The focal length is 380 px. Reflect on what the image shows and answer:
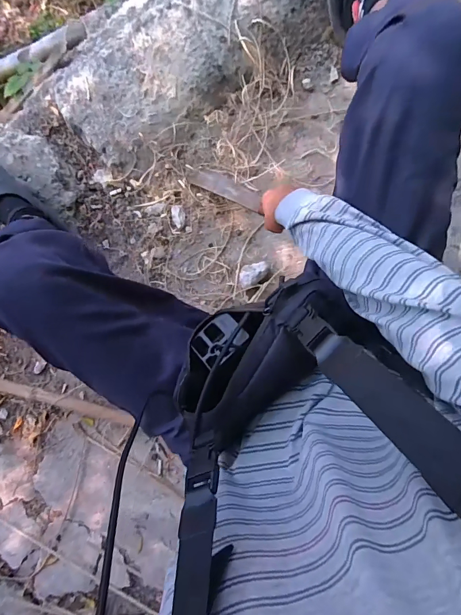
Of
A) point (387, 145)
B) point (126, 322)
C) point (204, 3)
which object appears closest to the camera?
point (387, 145)

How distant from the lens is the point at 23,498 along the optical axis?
1073mm

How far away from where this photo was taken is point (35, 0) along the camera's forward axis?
1.404 meters

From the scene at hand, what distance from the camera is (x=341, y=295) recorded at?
19.39 inches

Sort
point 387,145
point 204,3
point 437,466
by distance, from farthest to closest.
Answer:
1. point 204,3
2. point 387,145
3. point 437,466

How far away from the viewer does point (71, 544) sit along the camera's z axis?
102.3 centimetres

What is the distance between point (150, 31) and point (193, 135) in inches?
8.75

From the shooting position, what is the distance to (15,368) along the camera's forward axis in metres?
1.080

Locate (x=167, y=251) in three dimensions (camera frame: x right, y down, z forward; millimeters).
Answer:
(-155, -138, 950)

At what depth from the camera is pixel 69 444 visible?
1046 millimetres

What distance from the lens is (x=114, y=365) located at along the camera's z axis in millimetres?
511

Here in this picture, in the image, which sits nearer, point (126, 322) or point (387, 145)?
point (387, 145)

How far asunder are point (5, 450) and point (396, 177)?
1207 millimetres

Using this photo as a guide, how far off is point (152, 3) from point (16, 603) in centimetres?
153.2

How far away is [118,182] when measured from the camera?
93.9 cm

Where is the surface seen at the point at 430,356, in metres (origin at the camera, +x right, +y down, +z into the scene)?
(0.166, 0.040, 0.319)

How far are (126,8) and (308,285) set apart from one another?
0.930 metres

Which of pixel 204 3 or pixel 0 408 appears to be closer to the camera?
pixel 204 3

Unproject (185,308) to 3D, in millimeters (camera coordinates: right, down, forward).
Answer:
(-72, 1, 611)

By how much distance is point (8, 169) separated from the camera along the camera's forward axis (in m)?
0.881

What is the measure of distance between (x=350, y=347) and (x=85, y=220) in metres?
0.829

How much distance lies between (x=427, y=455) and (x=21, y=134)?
3.481ft

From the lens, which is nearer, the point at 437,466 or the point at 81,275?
the point at 437,466
